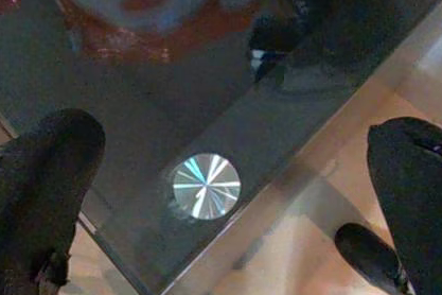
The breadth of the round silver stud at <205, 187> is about 3.0 centimetres.
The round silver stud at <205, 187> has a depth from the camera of 19.3 centimetres.
